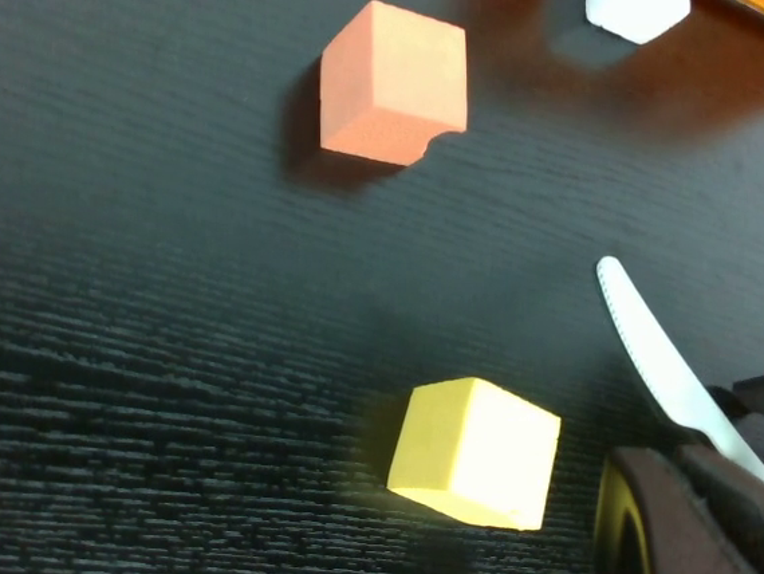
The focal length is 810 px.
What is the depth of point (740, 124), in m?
0.411
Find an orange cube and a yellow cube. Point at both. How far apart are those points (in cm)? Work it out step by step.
Orange cube: at (392, 71), depth ≈ 26.0 cm
Yellow cube: at (476, 445), depth ≈ 25.0 cm
Offset in the image plane ≈ 12.1 cm
Depth offset = 26.0 - 25.0 = 1.0 cm
Straight-line distance = √(offset in the image plane² + depth offset²) = √(12.1² + 1.0²) = 12.1 cm
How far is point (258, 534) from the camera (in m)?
0.099
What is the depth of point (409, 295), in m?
0.290
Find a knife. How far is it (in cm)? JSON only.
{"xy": [674, 386], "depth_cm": 34.4}
